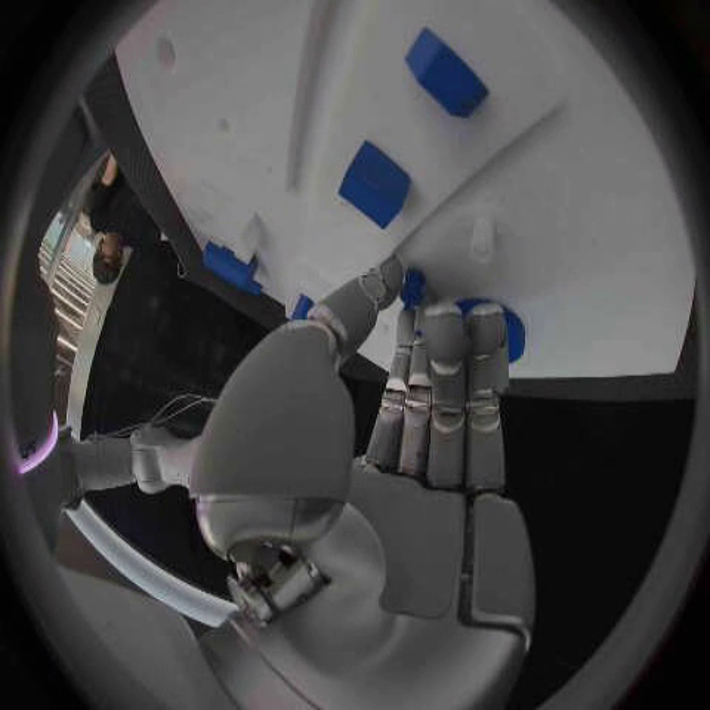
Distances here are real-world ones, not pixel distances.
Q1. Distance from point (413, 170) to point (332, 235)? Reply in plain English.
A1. Straight-line distance, point (332, 235) to point (413, 170): 2.7 inches.

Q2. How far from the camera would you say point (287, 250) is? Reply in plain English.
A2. The camera sees point (287, 250) at a depth of 6.3 inches.

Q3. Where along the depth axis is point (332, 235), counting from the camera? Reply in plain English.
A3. The depth of point (332, 235) is 4.7 inches.

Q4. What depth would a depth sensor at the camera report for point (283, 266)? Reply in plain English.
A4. In this image, the depth of point (283, 266) is roughly 7.4 inches.

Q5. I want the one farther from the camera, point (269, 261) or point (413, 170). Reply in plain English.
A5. Of the pair point (269, 261) and point (413, 170), the one farther out is point (269, 261).

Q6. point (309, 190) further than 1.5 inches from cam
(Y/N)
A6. Y

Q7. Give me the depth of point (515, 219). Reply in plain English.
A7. From where the picture was taken, point (515, 219) is about 2.4 inches away.

